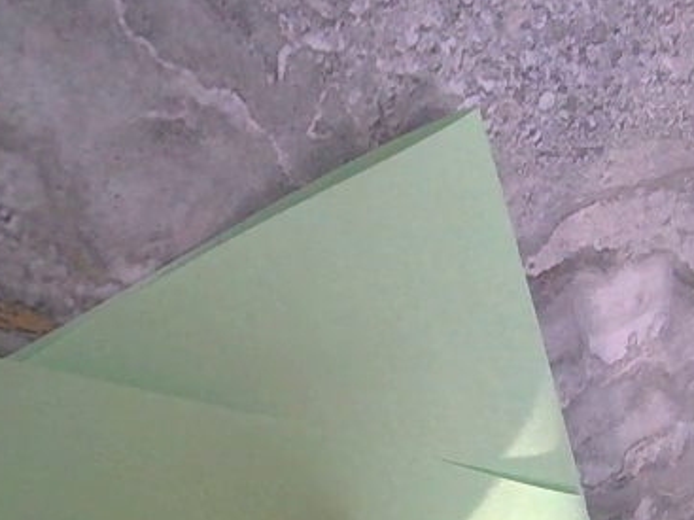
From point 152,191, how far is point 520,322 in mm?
55

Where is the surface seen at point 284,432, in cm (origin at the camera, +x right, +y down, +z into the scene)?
(-0.7, 1.9, 7.9)

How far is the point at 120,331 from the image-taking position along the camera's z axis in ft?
0.229

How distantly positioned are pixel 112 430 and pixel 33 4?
1.50 inches

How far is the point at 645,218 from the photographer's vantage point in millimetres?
123

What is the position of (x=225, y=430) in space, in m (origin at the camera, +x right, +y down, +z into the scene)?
(-0.012, 0.017, 0.074)

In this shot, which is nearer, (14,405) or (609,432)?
(14,405)

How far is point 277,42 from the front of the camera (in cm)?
8.1

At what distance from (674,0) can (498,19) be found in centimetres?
4.2

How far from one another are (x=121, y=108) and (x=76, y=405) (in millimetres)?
28

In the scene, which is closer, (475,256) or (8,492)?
(8,492)

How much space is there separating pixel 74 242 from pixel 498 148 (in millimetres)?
58

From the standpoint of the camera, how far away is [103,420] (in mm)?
66

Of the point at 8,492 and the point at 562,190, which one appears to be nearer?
the point at 8,492

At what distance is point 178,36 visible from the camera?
0.075 m

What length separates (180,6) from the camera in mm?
75

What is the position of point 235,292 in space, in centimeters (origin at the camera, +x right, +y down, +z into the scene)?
(-1.1, 0.3, 7.6)

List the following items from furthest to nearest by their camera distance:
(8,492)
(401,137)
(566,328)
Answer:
(566,328) → (401,137) → (8,492)

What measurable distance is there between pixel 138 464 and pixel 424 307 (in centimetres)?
3.9

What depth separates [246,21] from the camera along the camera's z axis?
7.9 centimetres

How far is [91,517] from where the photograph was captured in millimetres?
66

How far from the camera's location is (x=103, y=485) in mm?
67

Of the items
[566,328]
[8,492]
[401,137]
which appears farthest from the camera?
[566,328]
